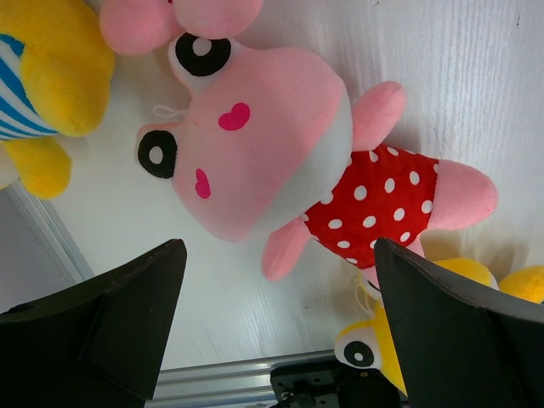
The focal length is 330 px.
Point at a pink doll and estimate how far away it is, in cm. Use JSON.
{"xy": [270, 155], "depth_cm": 16.2}
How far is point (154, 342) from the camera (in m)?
0.114
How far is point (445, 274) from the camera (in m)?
0.097
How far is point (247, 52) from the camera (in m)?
0.175
